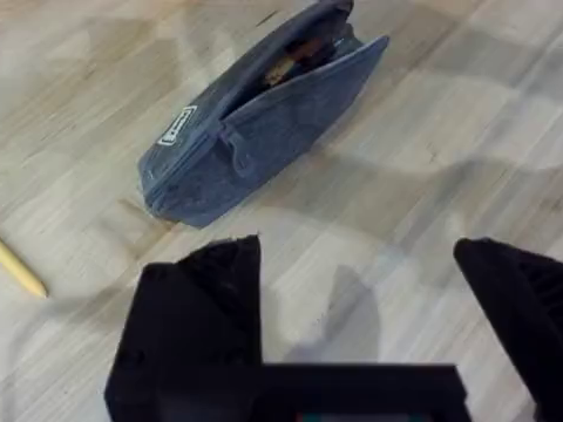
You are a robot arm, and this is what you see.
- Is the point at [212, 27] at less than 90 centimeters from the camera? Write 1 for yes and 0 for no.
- 1
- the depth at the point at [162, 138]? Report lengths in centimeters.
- 32.3 centimeters
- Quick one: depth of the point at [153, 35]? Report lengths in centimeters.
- 38.3 centimeters
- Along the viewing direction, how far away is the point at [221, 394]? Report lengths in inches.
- 4.2 inches
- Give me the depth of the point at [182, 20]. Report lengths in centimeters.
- 39.4 centimeters
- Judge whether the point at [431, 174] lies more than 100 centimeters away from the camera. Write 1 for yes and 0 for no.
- 0
